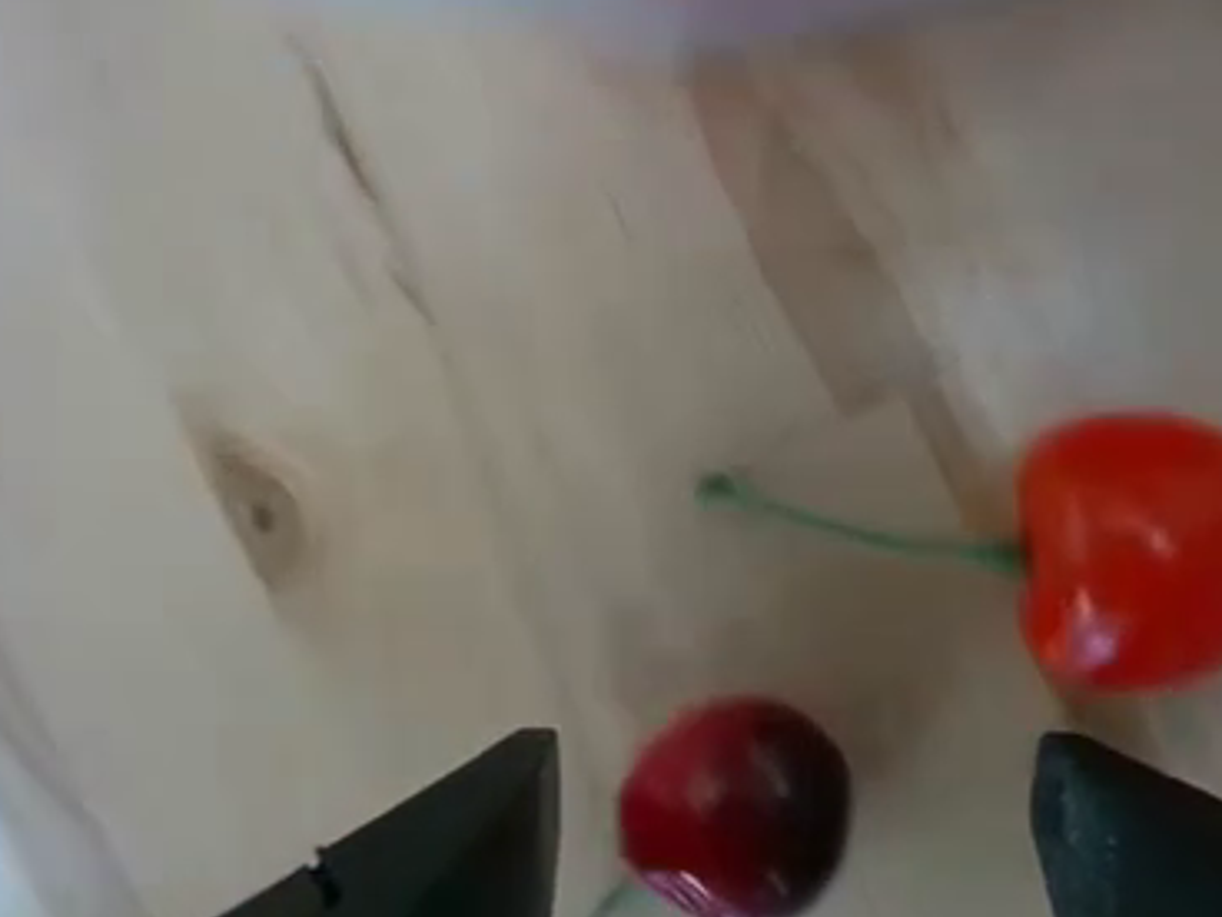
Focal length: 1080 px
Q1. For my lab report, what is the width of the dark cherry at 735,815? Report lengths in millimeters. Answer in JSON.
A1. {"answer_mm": 22}

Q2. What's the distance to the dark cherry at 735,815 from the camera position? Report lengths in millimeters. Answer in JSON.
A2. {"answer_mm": 100}

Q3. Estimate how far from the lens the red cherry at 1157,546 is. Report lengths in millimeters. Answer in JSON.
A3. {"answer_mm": 93}

